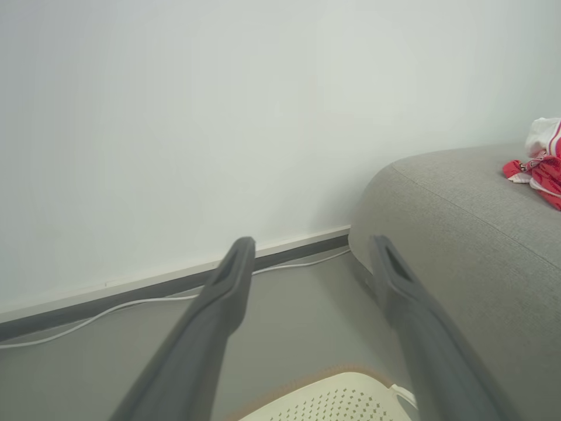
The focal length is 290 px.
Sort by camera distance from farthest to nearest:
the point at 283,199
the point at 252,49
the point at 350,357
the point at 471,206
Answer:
the point at 283,199 → the point at 350,357 → the point at 252,49 → the point at 471,206

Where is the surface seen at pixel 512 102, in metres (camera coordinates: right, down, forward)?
(0.751, -0.355, 0.831)

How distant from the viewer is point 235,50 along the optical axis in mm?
475

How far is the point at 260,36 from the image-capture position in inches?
18.79

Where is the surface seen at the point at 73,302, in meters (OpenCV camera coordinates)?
(-0.398, 0.179, 0.583)

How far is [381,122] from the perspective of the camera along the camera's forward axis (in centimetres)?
67.1

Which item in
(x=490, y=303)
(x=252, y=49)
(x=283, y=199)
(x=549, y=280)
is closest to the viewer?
(x=549, y=280)

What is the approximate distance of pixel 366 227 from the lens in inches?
23.47

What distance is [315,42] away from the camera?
51.3 cm

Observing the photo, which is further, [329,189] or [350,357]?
[329,189]

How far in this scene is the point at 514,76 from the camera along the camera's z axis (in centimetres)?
76.6

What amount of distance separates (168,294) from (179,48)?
1.618ft

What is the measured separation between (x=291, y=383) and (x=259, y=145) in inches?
16.57

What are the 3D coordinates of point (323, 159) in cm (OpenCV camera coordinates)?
(10.2, -11.9, 66.2)

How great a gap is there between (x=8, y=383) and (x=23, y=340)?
86mm

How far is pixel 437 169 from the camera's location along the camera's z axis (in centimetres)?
50.3

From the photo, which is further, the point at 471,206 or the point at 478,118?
the point at 478,118

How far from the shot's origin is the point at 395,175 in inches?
21.40

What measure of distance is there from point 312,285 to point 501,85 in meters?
0.802

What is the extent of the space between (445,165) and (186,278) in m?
0.603

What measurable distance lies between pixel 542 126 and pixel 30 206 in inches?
33.14

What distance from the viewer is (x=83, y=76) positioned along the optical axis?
0.420m
